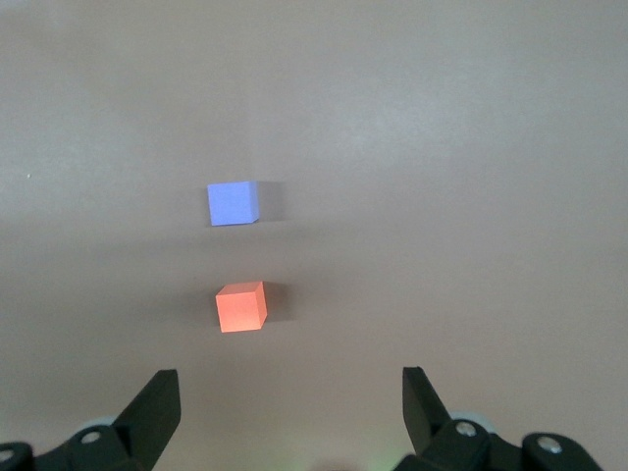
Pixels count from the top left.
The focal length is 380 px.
- camera range to pixel column 535, row 94: 55.8 centimetres.
- pixel column 137, row 72 depth: 57.6 centimetres.
- camera range to pixel column 275, row 27: 55.6 centimetres.
- pixel column 256, row 451 or pixel column 337, row 126 farther away: Pixel column 256, row 451.
